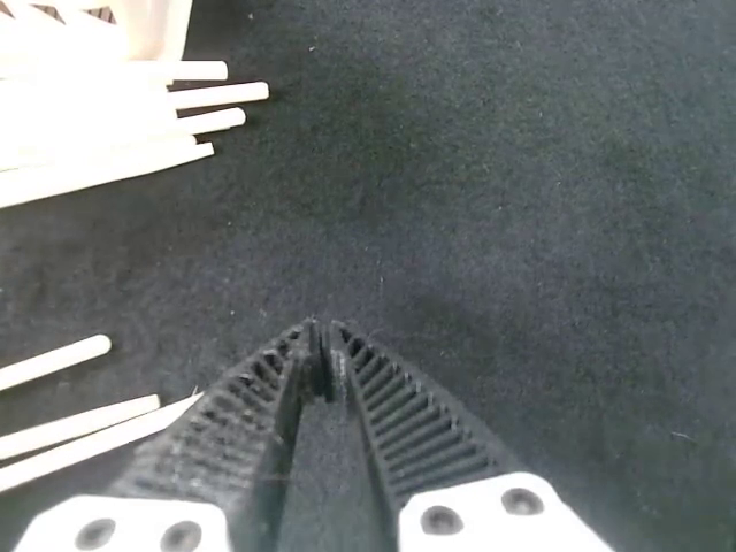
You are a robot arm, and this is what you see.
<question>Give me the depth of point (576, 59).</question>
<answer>212 millimetres</answer>
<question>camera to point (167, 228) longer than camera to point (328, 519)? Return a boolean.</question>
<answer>True</answer>
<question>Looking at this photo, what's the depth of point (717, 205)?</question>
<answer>195 millimetres</answer>
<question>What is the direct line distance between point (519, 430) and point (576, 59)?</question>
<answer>148 millimetres</answer>
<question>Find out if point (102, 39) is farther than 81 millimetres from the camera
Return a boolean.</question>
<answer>True</answer>
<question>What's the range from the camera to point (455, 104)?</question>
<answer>203 millimetres</answer>
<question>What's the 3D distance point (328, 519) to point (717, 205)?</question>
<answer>177 millimetres</answer>
